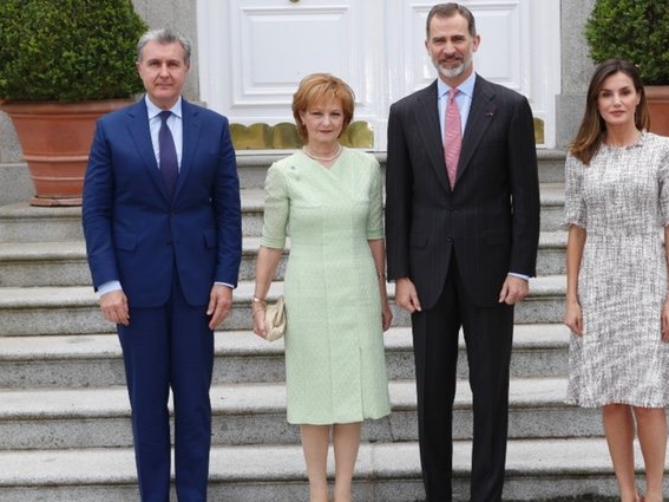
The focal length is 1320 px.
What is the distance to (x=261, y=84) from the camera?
8.08 metres

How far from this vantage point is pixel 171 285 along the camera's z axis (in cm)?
472

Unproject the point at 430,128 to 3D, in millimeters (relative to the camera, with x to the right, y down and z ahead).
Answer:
(340, -437, 4706)

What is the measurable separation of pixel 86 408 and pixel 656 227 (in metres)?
2.53

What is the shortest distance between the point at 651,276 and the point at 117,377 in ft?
8.31

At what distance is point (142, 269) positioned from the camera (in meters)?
4.69

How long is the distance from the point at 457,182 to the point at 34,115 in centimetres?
306

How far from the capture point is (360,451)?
5464 mm

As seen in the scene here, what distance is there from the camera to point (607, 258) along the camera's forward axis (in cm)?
463

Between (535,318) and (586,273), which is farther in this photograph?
(535,318)

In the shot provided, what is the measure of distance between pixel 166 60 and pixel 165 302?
85 cm

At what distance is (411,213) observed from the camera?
4786 millimetres

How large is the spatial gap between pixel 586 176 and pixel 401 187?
2.16ft

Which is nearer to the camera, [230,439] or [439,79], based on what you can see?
[439,79]

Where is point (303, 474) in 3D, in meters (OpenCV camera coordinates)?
(-0.12, 0.88, 5.26)

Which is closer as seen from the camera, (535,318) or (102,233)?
(102,233)

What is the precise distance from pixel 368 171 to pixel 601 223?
0.84 meters

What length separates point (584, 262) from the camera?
4704 millimetres

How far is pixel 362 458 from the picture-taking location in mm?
5378

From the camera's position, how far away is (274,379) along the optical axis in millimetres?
5926

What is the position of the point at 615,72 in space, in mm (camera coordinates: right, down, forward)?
(973, -617, 4557)
